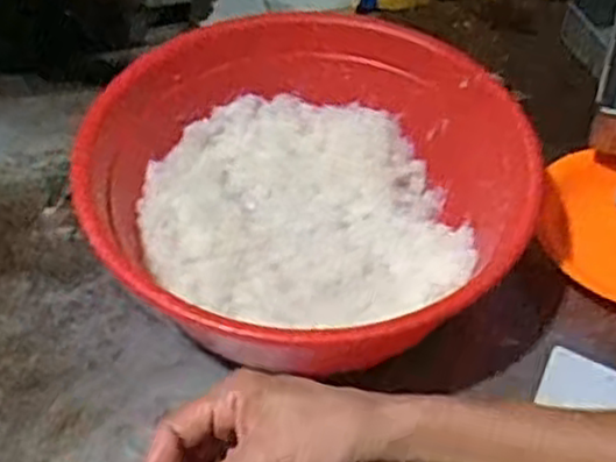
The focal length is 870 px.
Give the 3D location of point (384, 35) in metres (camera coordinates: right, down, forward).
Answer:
(0.084, -0.214, 0.952)

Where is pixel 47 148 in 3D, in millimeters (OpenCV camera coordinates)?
(-307, -97, 1040)

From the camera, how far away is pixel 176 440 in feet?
1.52

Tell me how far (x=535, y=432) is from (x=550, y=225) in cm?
47.0

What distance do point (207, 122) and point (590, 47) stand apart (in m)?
0.58

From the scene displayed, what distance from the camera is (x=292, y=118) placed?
97.4cm

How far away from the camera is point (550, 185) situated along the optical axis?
2.982ft

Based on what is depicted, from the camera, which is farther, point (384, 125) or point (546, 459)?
point (384, 125)

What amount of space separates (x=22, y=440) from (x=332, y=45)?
514mm

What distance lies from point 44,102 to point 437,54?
1.569 feet

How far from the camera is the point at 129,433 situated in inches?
30.47

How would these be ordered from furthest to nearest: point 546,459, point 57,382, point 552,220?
1. point 552,220
2. point 57,382
3. point 546,459

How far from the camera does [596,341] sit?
83.9 centimetres

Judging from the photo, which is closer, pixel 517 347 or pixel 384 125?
pixel 517 347

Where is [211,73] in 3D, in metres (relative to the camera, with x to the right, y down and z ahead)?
(-0.103, -0.168, 0.937)

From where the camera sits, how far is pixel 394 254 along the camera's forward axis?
0.90 meters

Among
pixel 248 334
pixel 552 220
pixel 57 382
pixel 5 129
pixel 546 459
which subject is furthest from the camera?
pixel 5 129

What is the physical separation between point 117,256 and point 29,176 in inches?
12.01

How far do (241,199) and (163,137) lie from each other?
10.5 cm

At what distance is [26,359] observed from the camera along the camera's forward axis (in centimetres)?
82.7

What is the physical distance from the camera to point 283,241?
2.944ft

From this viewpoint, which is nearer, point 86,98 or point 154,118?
point 154,118

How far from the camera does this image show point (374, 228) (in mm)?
914
